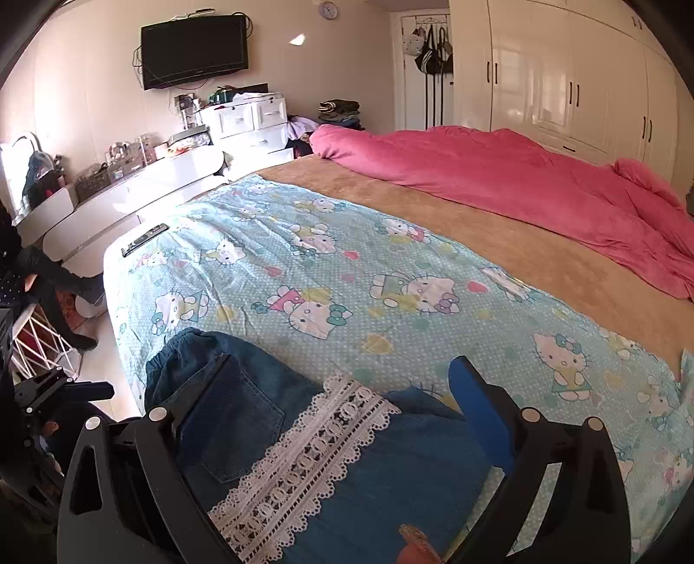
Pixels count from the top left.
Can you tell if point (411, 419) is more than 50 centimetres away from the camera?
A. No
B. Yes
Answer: A.
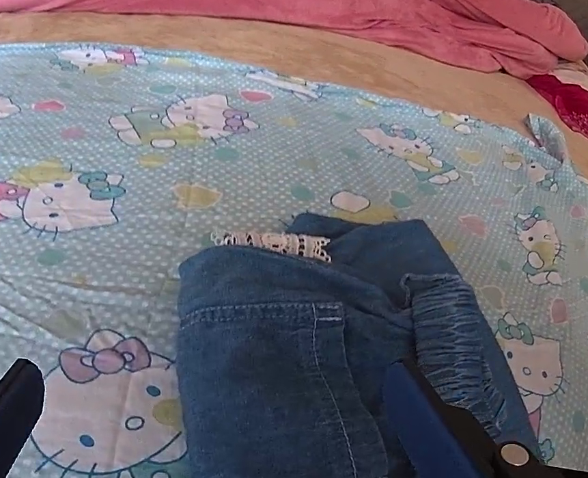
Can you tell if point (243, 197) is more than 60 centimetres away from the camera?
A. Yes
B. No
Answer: B.
